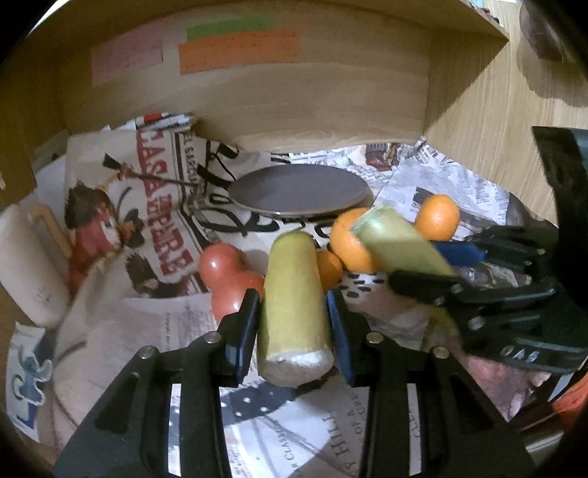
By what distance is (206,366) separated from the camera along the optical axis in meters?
0.06

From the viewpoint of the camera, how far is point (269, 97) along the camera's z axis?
342mm

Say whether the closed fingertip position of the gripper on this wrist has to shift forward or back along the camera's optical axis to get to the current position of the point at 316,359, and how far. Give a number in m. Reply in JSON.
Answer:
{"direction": "back", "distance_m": 0.047}

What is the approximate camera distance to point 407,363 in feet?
0.21

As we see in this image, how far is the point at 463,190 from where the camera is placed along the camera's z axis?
1.185ft

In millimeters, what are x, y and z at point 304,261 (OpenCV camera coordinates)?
(6, 14, 133)

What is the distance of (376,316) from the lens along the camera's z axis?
0.17 m

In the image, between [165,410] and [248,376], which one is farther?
[248,376]

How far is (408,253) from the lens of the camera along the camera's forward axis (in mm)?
127

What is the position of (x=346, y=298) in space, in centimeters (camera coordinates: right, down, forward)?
(4.4, 5.2, 18.5)

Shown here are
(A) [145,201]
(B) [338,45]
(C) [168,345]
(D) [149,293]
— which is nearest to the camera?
(C) [168,345]

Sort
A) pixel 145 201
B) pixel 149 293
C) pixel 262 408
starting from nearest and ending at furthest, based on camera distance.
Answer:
pixel 262 408, pixel 149 293, pixel 145 201

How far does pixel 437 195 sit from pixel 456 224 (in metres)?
0.04

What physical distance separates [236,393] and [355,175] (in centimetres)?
32.7

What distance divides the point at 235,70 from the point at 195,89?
74 mm

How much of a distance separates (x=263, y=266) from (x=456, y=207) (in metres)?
0.22

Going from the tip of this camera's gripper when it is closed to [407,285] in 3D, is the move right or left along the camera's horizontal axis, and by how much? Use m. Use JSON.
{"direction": "right", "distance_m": 0.069}

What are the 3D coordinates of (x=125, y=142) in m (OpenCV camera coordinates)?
(-0.211, -0.118, 0.205)

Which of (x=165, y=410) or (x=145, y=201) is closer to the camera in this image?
(x=165, y=410)

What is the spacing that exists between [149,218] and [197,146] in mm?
116

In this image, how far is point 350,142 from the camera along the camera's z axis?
435 millimetres

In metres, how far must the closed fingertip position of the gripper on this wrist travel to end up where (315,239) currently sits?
0.12

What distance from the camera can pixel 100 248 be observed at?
217mm

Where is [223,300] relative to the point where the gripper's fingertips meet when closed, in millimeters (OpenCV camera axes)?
(-46, 7, 9)

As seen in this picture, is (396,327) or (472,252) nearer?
(472,252)

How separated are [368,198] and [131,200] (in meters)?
0.34

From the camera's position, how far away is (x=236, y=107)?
33.7 cm
